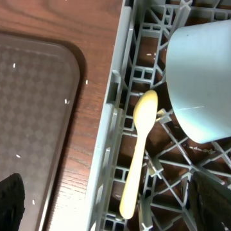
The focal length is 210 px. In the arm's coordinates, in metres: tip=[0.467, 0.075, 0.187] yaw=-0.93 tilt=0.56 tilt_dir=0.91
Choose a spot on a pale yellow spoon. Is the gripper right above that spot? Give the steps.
Pale yellow spoon: pixel (136, 154)
Going straight down, the gripper lands at: (126, 156)
Offset right in the picture ≈ 0.014 m
Offset up in the picture ≈ 0.005 m
Picture right, in the arm's axes = (cos(yaw), sin(yaw)) = (cos(-0.93), sin(-0.93)) = (0.598, -0.802)
Picture up, in the arm's axes = (-sin(yaw), cos(yaw)) = (0.802, 0.598)
Move = offset right · picture right + offset up · picture up = 0.014 · (0.598, -0.802) + 0.005 · (0.802, 0.598) = (0.012, -0.008) m
Target = tip + move = (0.467, 0.075) + (0.012, -0.008) = (0.479, 0.067) m
Distance to move = √(0.012² + (-0.008)²) = 0.014 m
Lined up (within 0.02 m)? 0.014 < 0.02, so yes
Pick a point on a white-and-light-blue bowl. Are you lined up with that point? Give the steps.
White-and-light-blue bowl: pixel (213, 76)
Going straight down, the gripper lands at: (126, 156)
Offset right in the picture ≈ 0.075 m
Offset up in the picture ≈ 0.072 m
Picture right, in the arm's axes = (cos(yaw), sin(yaw)) = (cos(-0.93), sin(-0.93)) = (0.598, -0.802)
Picture up, in the arm's axes = (-sin(yaw), cos(yaw)) = (0.802, 0.598)
Move = offset right · picture right + offset up · picture up = 0.075 · (0.598, -0.802) + 0.072 · (0.802, 0.598) = (0.103, -0.017) m
Target = tip + move = (0.467, 0.075) + (0.103, -0.017) = (0.570, 0.058) m
Distance to move = √(0.103² + (-0.017)²) = 0.104 m
Lined up (within 0.02 m)? 0.104 ≥ 0.02, so no
